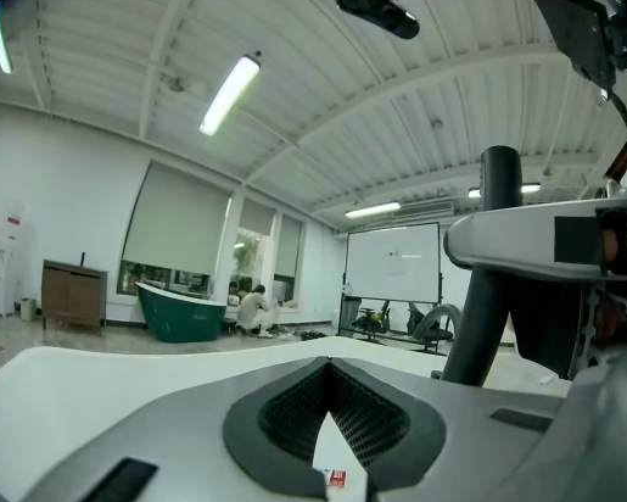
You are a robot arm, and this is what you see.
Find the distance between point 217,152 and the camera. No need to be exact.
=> 265 cm
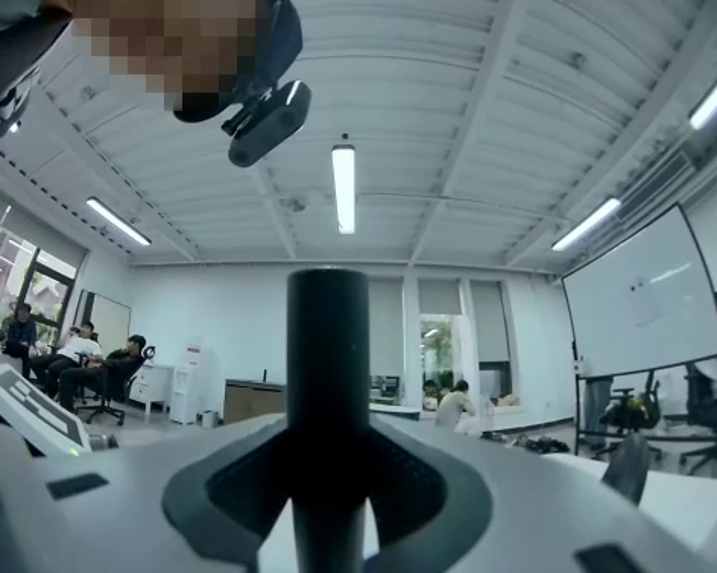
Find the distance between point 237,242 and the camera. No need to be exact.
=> 324 cm
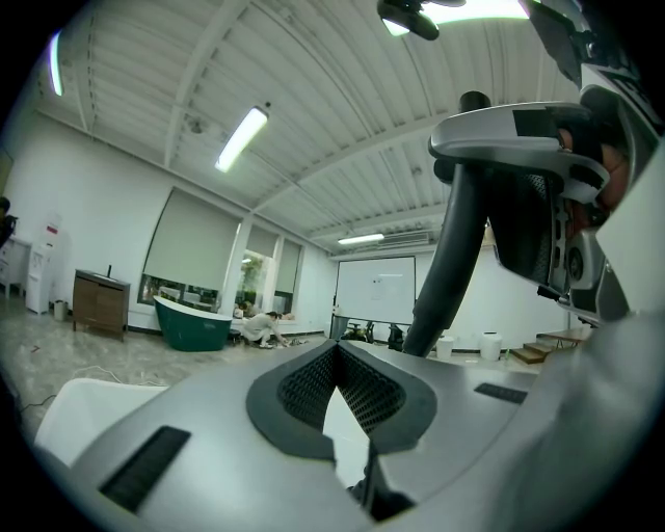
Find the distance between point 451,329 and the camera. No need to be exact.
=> 292 cm
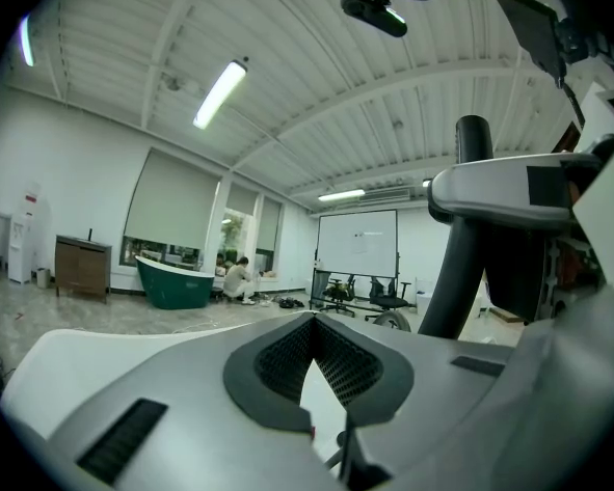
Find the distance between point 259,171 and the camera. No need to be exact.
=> 323 cm
